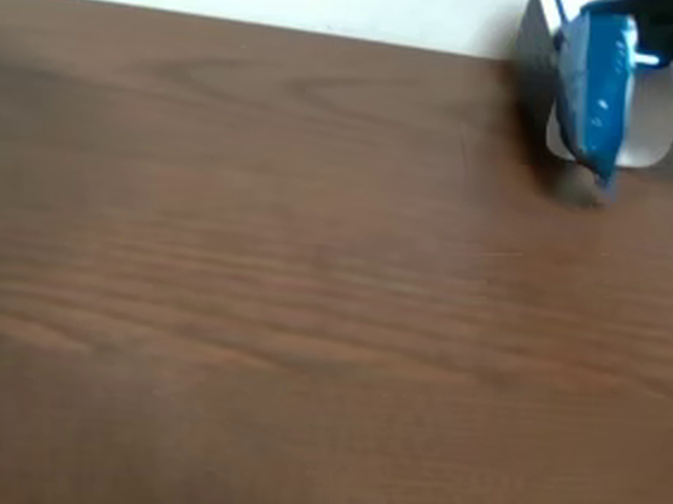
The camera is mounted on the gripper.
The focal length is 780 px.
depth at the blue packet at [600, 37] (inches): 16.5
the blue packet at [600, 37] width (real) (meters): 0.039
